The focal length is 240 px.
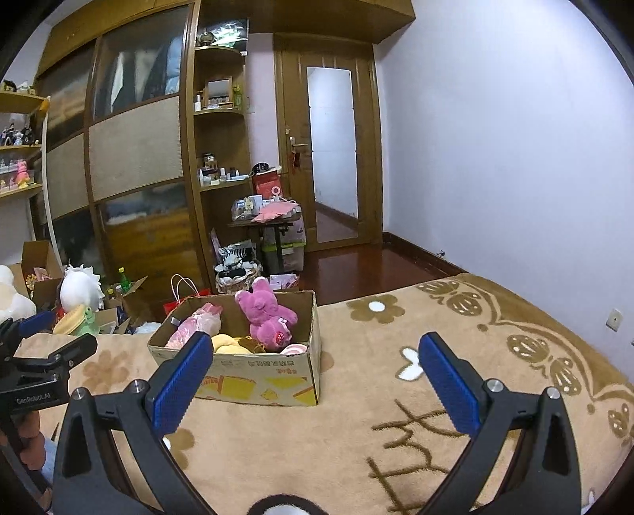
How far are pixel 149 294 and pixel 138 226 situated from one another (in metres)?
0.452

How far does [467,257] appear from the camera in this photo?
1.357 metres

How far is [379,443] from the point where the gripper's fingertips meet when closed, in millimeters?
218

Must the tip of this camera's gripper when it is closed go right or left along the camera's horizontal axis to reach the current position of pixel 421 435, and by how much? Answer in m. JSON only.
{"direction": "right", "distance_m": 0.128}

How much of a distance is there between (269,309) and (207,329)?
0.109 meters

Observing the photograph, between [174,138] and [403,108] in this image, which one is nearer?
[174,138]

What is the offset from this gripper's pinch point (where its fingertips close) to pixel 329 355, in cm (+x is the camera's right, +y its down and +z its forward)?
(2.1, 11.8, 25.7)

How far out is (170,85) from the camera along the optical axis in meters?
0.890

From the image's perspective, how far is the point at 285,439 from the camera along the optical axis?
0.246 m

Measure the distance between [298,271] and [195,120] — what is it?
1221 mm

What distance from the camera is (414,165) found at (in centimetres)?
167.1

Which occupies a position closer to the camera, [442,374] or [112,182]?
[442,374]

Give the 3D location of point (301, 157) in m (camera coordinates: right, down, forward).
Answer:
(-0.114, -0.825, 1.797)

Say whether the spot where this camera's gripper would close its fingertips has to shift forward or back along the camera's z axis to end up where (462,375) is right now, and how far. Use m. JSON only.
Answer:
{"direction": "back", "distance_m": 0.060}

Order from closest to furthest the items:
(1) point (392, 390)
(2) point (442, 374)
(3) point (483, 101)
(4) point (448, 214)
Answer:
(2) point (442, 374)
(1) point (392, 390)
(3) point (483, 101)
(4) point (448, 214)

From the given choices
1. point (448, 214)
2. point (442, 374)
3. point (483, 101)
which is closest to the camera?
point (442, 374)

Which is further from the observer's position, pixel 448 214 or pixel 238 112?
pixel 448 214

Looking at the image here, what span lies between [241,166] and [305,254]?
949mm

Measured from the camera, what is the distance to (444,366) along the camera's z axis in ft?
0.259

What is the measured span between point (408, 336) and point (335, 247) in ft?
5.971

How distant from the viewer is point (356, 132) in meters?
1.851

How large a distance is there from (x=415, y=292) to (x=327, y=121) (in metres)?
1.743

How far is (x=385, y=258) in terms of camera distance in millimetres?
1967

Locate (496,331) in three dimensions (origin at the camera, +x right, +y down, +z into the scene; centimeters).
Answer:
(34.0, 13.0, 35.6)

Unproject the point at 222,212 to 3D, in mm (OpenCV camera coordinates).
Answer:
(-586, -318, 1429)

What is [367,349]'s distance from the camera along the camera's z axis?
0.389m

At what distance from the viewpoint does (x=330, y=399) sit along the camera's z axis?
0.302 metres
